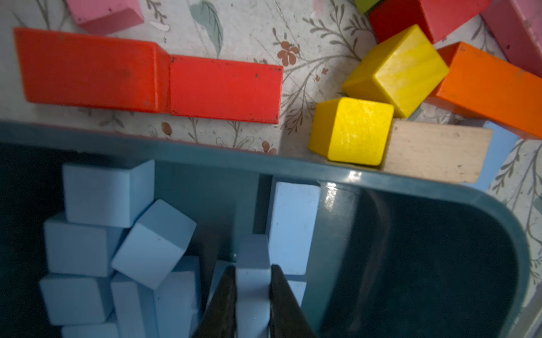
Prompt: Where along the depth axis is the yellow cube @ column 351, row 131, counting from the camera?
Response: It's about 0.094 metres away.

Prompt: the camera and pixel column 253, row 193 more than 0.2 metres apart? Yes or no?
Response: No

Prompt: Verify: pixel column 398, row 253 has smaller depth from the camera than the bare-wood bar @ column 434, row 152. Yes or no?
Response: No

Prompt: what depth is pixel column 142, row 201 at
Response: Somewhere near 0.106 metres.

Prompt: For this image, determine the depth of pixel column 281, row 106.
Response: Around 0.114 metres.

